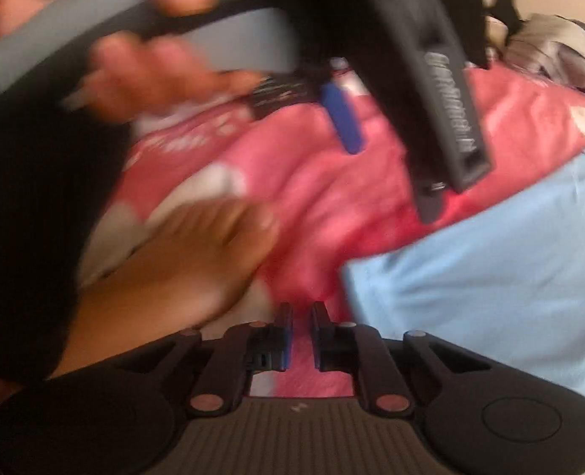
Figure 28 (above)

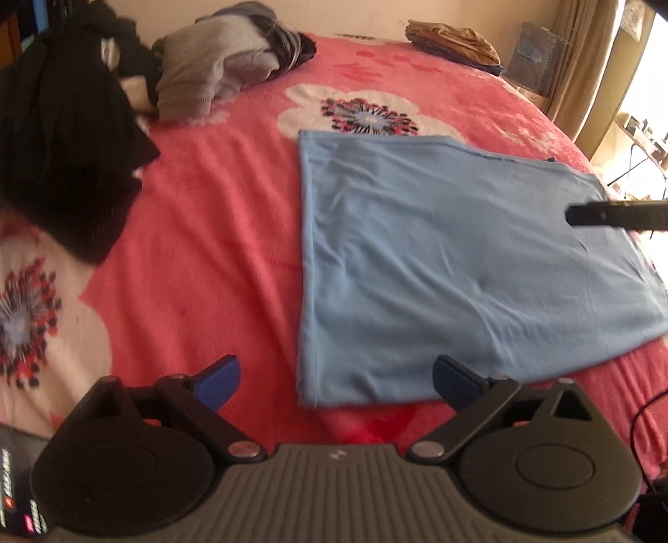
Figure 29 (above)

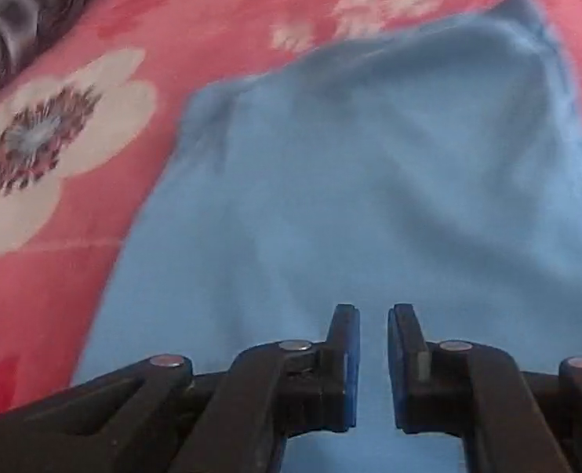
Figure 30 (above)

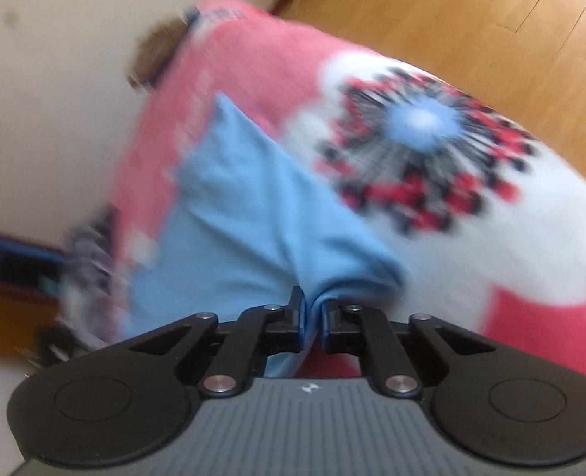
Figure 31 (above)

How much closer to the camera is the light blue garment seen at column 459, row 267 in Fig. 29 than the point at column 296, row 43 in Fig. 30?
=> 14.4 centimetres.
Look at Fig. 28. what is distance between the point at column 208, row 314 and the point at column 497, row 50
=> Roughly 59.8 centimetres.
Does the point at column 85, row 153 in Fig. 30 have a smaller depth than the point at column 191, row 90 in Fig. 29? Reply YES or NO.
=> NO.
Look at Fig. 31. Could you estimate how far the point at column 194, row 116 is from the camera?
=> Roughly 39.0 centimetres.
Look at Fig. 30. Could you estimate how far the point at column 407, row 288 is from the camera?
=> Roughly 20.0 centimetres.
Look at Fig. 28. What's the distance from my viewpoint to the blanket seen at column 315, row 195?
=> Roughly 23.3 centimetres.
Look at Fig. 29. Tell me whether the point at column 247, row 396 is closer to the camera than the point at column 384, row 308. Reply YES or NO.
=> YES.
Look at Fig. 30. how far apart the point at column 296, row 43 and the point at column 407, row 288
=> Roughly 23.6 centimetres.
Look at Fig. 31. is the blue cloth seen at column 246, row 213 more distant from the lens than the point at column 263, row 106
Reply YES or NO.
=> NO.
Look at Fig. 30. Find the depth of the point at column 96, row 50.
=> Roughly 55.6 centimetres.
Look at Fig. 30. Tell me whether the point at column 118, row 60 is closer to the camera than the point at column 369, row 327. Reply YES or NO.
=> NO.
